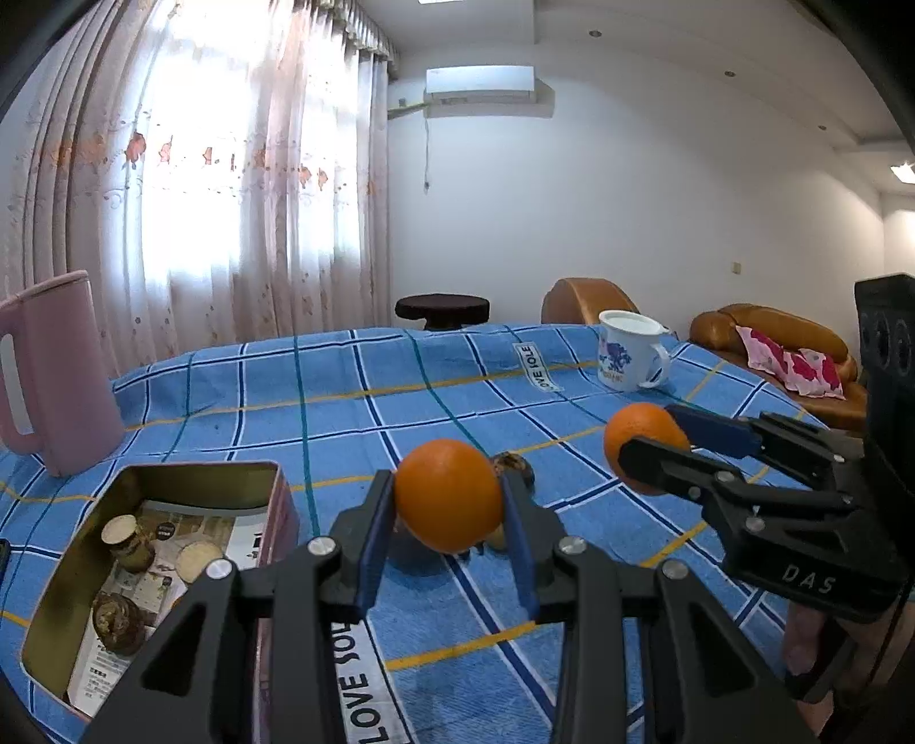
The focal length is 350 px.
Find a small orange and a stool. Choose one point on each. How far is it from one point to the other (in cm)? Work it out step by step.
Small orange: pixel (446, 484), depth: about 10.4 cm
Stool: pixel (443, 311), depth: about 208.0 cm
Offset in the image plane: about 51.7 cm
Depth offset = 208.0 - 10.4 = 197.6 cm
Distance = sqrt(offset in the image plane^2 + depth offset^2) = sqrt(51.7^2 + 197.6^2) = 204.3 cm
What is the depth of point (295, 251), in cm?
146.8
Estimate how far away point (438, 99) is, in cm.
197.5
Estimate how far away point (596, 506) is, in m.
0.240
